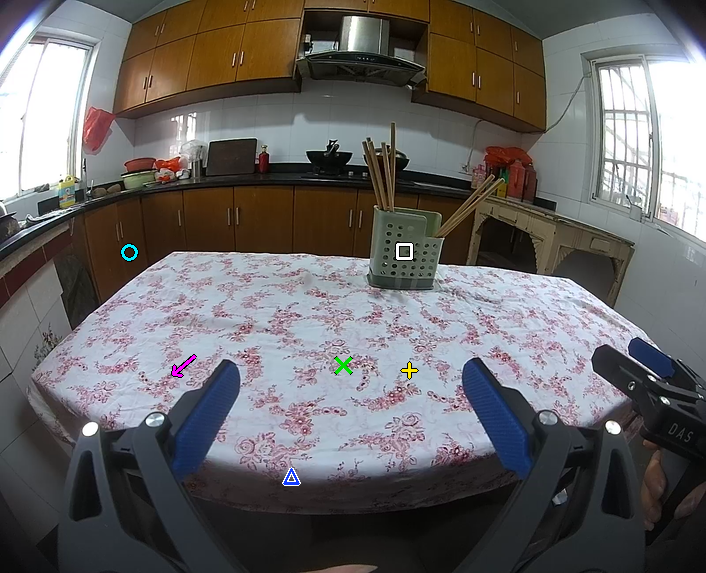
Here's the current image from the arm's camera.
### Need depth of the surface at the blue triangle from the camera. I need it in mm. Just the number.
178

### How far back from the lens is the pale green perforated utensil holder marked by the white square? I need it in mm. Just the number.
481

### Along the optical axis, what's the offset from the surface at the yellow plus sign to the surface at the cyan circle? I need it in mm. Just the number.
1063

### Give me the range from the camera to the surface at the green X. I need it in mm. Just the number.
305

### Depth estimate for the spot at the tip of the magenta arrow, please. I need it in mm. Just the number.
247

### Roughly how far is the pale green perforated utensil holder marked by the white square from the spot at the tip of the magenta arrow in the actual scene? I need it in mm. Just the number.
413

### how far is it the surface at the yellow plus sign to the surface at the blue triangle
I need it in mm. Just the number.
181

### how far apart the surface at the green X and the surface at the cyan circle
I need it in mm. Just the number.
1861

